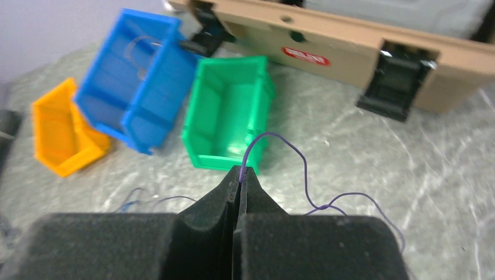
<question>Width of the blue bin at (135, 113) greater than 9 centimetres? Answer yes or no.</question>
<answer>Yes</answer>
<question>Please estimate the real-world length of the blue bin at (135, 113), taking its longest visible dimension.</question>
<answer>Roughly 25 centimetres</answer>
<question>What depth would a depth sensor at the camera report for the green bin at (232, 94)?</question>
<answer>Roughly 48 centimetres</answer>
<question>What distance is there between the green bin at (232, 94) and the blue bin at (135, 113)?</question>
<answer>Roughly 17 centimetres</answer>
